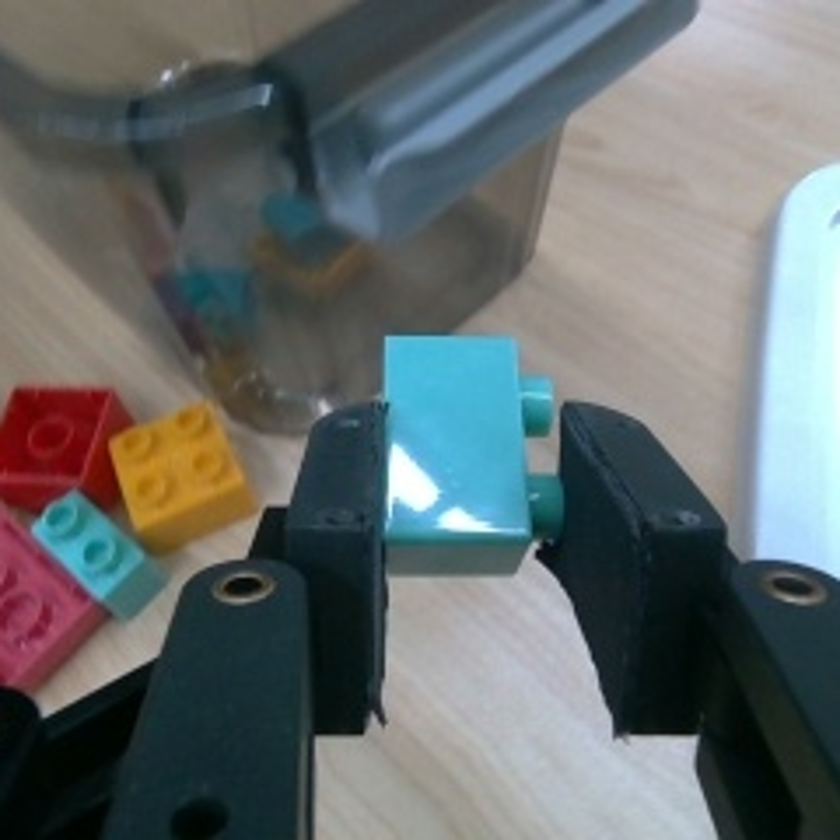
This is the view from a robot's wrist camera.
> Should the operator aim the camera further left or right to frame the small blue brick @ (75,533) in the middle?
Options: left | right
left
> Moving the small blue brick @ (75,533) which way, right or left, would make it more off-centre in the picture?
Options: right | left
left
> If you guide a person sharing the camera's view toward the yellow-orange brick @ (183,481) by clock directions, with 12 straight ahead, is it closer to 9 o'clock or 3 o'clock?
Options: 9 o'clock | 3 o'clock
9 o'clock
